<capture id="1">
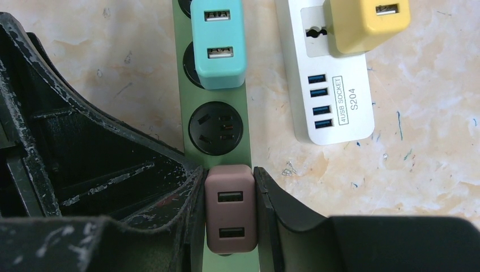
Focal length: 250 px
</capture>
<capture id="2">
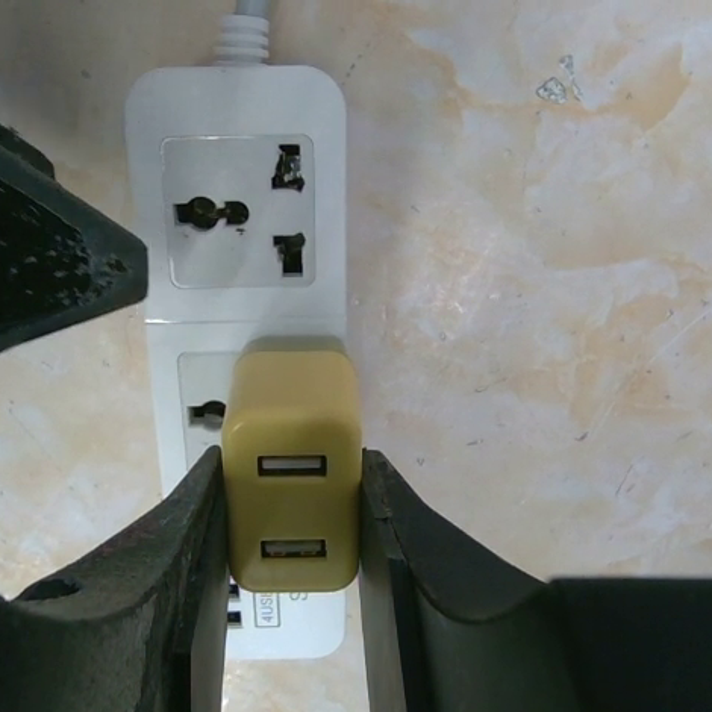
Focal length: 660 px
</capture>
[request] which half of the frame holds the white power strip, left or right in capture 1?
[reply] right
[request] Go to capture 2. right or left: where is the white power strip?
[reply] left
